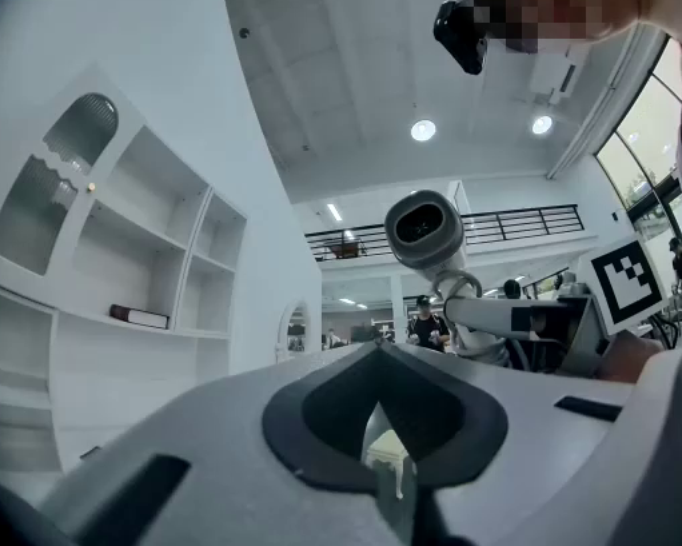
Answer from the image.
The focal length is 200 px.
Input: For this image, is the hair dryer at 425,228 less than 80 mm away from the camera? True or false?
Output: false
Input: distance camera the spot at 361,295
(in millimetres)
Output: ~5942 mm
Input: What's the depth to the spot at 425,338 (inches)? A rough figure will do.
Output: ~94 in
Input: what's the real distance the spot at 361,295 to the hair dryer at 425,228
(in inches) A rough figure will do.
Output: ~230 in
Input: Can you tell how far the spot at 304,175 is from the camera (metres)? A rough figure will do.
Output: ~5.34 m
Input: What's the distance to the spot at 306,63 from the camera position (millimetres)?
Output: ~2846 mm
